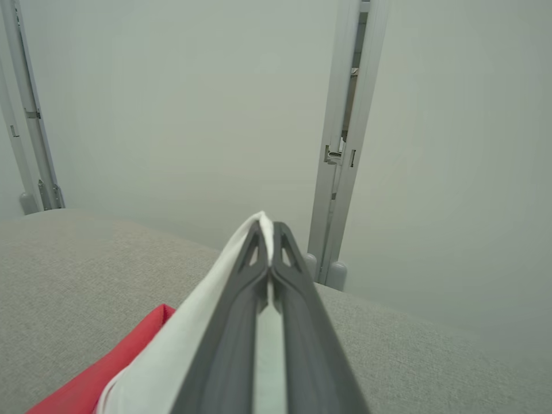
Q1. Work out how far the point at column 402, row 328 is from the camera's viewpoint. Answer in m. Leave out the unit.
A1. 0.340

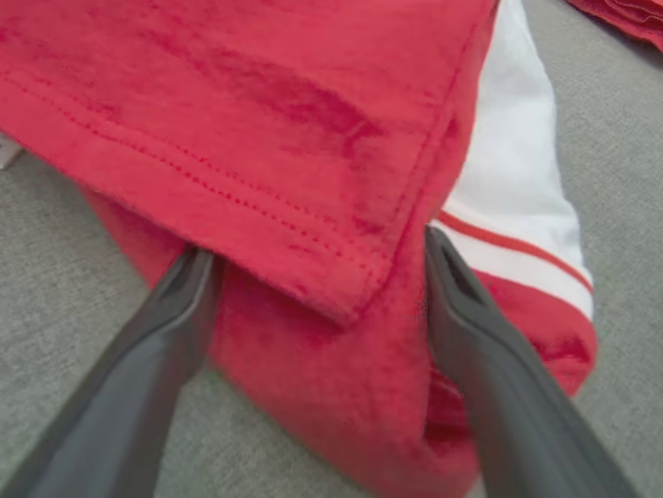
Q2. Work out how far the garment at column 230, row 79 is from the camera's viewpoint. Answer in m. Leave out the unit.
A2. 0.102

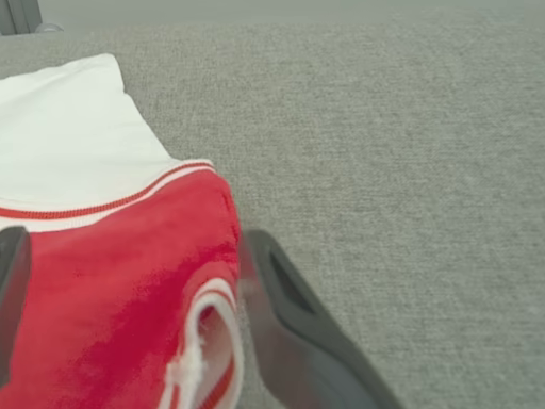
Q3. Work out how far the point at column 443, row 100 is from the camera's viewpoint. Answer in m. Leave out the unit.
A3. 0.235

